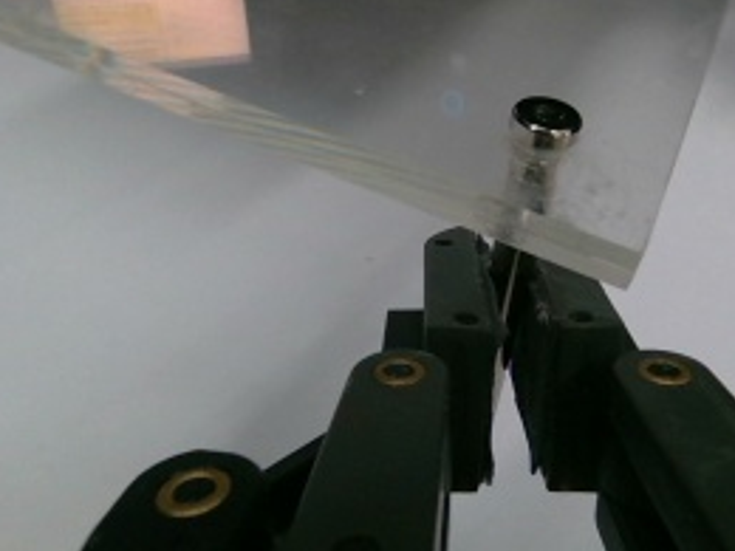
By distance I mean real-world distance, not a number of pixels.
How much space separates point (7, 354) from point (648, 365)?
142 millimetres

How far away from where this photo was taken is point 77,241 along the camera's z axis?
17.1cm

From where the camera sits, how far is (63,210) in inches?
6.93

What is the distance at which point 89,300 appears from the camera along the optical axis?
162 mm

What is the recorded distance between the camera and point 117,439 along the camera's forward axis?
0.14 metres

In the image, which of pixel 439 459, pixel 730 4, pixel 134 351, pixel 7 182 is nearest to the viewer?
pixel 439 459

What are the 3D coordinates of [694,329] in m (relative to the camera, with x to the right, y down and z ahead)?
(0.096, 0.016, 0.168)

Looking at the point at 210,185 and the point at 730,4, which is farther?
the point at 730,4

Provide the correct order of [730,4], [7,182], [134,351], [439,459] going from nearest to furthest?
[439,459] → [134,351] → [7,182] → [730,4]

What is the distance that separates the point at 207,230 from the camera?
0.17 meters

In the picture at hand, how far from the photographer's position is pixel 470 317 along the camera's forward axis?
8.2 centimetres

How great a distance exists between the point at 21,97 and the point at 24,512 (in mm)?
122

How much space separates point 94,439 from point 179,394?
19 millimetres

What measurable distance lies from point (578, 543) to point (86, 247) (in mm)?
143

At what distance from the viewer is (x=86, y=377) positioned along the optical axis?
15.1cm

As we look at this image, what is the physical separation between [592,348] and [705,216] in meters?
0.14

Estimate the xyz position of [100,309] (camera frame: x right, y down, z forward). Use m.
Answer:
(-0.064, 0.008, 0.161)

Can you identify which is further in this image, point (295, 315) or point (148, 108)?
point (148, 108)

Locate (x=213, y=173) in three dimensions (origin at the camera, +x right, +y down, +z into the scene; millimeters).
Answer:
(-43, -29, 186)

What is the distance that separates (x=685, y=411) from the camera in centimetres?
6.4

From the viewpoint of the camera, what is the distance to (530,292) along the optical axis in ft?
0.30

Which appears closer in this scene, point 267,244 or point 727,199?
point 267,244

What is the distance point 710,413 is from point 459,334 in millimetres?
31
